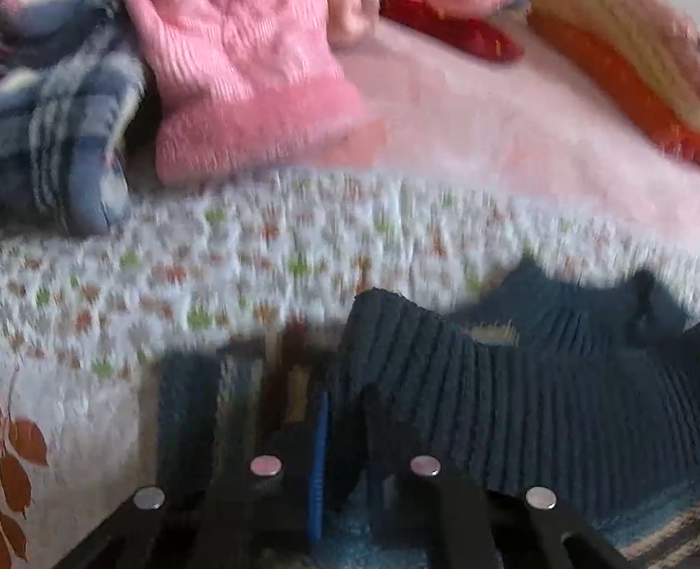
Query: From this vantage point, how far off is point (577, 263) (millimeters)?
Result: 238 millimeters.
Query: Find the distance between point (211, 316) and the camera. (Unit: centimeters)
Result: Around 17.9 centimeters.
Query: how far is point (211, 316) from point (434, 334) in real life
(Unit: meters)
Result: Roughly 0.108 meters.
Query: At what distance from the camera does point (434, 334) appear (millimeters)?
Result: It's 160 millimeters away.
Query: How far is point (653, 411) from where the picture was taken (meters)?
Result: Close to 0.150 meters.
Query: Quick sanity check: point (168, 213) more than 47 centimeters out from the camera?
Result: No
